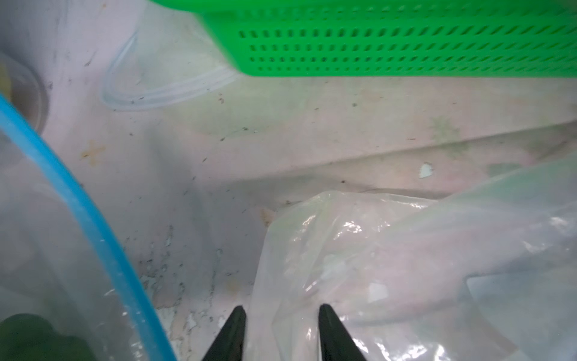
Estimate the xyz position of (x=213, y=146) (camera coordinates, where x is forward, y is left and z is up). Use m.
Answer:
(0.171, 0.058, 0.036)

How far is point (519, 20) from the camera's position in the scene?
0.103m

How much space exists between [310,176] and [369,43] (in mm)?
87

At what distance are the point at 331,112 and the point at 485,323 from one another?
177 millimetres

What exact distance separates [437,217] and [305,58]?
0.469ft

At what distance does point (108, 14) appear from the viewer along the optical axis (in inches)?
7.76

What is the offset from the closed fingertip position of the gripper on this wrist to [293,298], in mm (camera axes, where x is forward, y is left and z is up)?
(55, -8, -22)

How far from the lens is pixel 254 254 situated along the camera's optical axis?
0.157m

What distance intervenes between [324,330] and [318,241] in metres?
0.077

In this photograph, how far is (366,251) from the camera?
0.492 feet

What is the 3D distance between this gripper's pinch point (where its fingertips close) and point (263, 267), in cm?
6.2

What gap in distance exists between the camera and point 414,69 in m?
0.148

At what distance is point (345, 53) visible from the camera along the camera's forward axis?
131 millimetres

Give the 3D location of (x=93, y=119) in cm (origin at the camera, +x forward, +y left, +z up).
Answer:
(18.5, 17.2, 6.4)

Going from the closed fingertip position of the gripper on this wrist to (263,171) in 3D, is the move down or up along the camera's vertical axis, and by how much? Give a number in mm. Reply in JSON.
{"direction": "up", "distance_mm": 66}

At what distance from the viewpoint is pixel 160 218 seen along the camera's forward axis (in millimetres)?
168

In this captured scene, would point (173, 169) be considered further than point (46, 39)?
No

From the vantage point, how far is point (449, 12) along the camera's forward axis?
9.9 cm

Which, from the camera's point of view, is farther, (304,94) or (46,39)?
(46,39)

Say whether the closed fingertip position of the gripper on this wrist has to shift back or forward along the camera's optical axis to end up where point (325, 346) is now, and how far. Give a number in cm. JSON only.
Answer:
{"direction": "back", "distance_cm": 1.9}

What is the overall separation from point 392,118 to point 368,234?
88 millimetres

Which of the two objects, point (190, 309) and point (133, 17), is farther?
point (133, 17)

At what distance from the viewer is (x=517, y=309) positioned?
137mm

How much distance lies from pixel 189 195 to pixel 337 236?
0.404ft

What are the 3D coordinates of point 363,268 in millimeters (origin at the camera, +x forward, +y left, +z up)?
(149, -60, -52)
